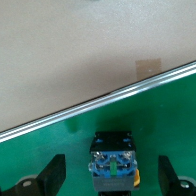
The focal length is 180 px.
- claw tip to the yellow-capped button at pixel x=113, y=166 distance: 32 millimeters.
